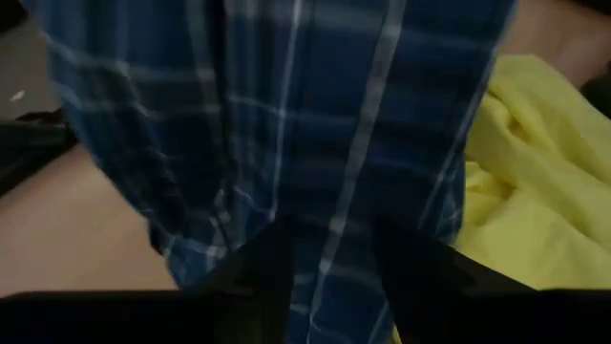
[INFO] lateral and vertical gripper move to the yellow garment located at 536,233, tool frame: Right by 163 mm / down by 66 mm.
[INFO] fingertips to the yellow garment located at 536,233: 207 mm.
